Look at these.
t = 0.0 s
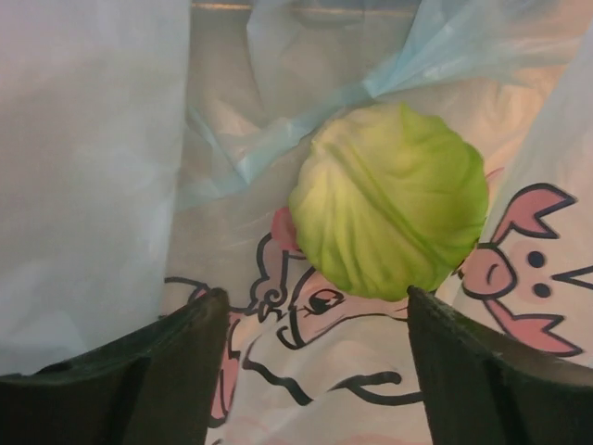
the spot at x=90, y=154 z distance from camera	21.0 centimeters
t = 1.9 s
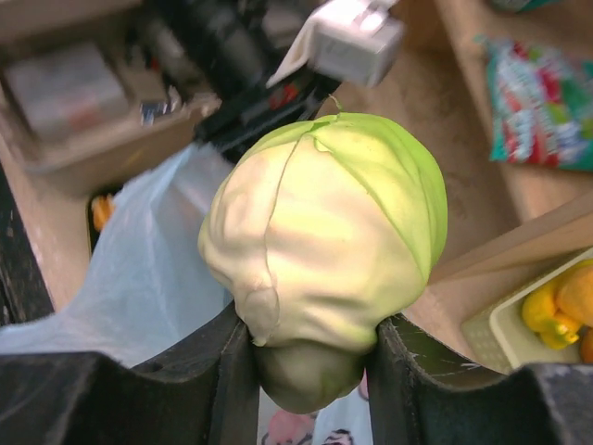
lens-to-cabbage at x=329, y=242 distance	9.5 centimeters
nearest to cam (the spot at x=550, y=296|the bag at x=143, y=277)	The bag at x=143, y=277
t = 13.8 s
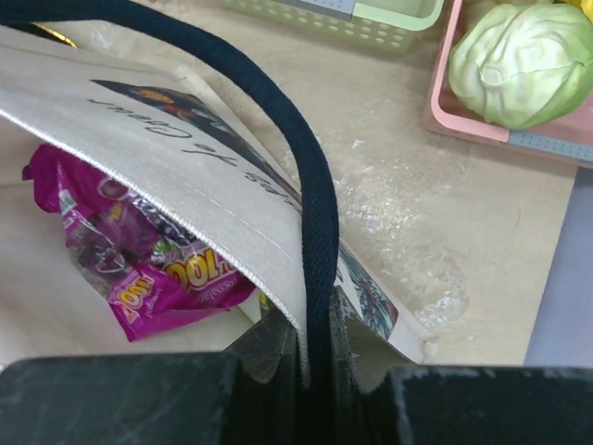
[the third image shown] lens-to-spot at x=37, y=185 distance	30.7 centimeters
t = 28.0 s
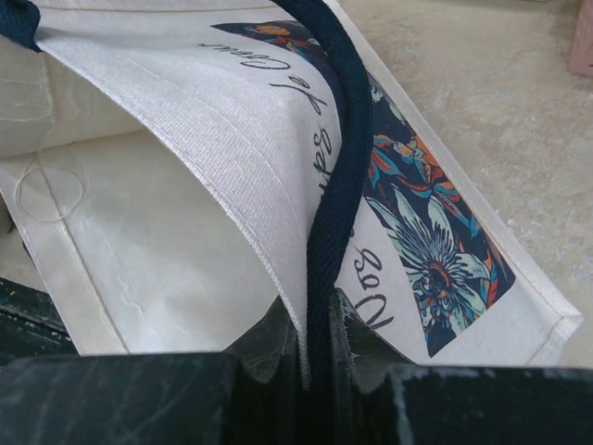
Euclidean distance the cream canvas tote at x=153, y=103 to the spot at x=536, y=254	35.8 centimeters
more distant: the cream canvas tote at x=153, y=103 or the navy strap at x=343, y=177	The navy strap
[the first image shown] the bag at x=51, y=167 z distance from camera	20.8 centimeters
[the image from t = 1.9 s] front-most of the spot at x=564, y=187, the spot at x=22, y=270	The spot at x=564, y=187
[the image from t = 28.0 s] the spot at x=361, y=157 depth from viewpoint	16.4 centimeters
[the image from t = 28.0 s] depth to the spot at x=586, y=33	31.5 centimeters
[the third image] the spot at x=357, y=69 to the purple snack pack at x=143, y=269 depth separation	8.8 centimeters
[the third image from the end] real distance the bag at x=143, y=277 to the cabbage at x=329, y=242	20.2 centimeters
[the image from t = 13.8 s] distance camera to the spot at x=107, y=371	3.5 centimeters
